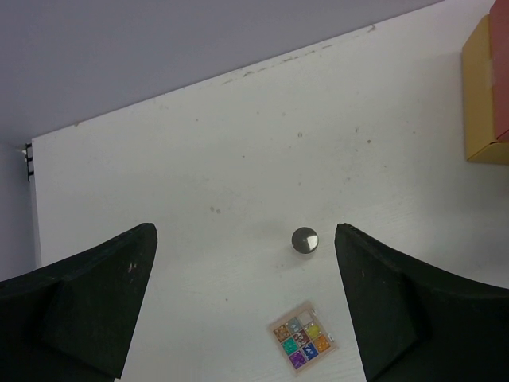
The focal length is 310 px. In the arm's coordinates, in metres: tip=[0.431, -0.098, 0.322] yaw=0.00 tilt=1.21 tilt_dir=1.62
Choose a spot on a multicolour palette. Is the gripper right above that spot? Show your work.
Multicolour palette: at (305, 342)
Where the gripper would land: (281, 274)
Offset right in the picture ≈ 0.030 m
Offset up in the picture ≈ -0.090 m
Picture right, in the arm's axes = (cos(yaw), sin(yaw)) = (cos(0.00), sin(0.00)) = (1.000, 0.000)
Picture up, in the arm's axes = (-sin(yaw), cos(yaw)) = (0.000, 1.000)
Move = offset right × picture right + offset up × picture up = 0.030 × (1.000, 0.000) + (-0.090) × (0.000, 1.000) = (0.030, -0.090) m
New position = tip + move = (0.431, -0.098) + (0.030, -0.090) = (0.461, -0.188) m
Length of the move = √(0.030² + (-0.090)²) = 0.095 m
Lined up (within 0.02 m)? 0.095 ≥ 0.02, so no
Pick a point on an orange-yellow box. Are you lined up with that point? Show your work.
Orange-yellow box: at (487, 87)
Where the gripper would land: (281, 274)
Offset right in the picture ≈ 0.289 m
Offset up in the picture ≈ 0.237 m
Picture right, in the arm's axes = (cos(yaw), sin(yaw)) = (cos(0.00), sin(0.00)) = (1.000, 0.000)
Picture up, in the arm's axes = (-sin(yaw), cos(yaw)) = (0.000, 1.000)
Move = offset right × picture right + offset up × picture up = 0.289 × (1.000, 0.000) + 0.237 × (0.000, 1.000) = (0.289, 0.237) m
New position = tip + move = (0.431, -0.098) + (0.289, 0.237) = (0.720, 0.139) m
Length of the move = √(0.289² + 0.237²) = 0.374 m
Lined up (within 0.02 m)? 0.374 ≥ 0.02, so no
